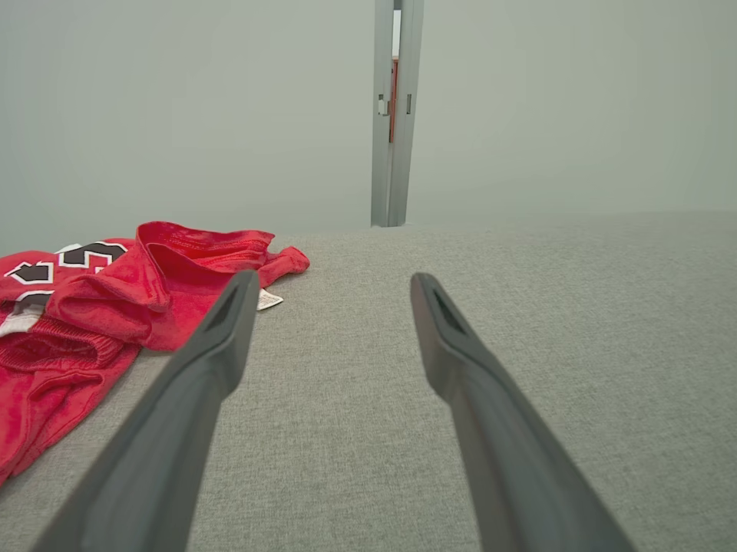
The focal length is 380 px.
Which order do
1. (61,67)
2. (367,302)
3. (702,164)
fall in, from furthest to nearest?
(702,164)
(61,67)
(367,302)

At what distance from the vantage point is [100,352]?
23.7 centimetres

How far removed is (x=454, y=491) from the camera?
209 millimetres

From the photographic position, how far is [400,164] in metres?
0.760

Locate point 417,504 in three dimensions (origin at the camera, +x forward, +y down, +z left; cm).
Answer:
(20.2, 11.9, -2.5)

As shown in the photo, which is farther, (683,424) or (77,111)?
(77,111)

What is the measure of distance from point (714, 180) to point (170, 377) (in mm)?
1213

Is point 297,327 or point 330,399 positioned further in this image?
point 297,327

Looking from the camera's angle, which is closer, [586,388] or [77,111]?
[586,388]

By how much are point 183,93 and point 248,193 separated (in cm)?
21.0

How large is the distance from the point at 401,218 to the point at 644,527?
0.668 metres

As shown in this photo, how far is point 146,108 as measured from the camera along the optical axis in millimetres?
611

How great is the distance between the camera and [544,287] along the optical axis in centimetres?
36.7

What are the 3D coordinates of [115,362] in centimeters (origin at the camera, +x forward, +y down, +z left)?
(25.2, 6.3, 18.3)

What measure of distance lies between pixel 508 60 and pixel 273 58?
0.423m

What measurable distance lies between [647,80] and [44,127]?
1.143 m

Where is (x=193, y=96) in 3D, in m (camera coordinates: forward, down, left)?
(0.619, -0.319, 0.307)

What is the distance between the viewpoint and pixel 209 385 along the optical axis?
0.235 ft

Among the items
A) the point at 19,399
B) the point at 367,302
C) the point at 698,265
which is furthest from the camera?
the point at 698,265

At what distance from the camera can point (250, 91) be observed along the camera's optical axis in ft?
2.082

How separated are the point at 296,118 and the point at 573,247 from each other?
19.60 inches

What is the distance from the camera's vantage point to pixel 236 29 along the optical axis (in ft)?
1.907

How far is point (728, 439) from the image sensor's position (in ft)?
0.799
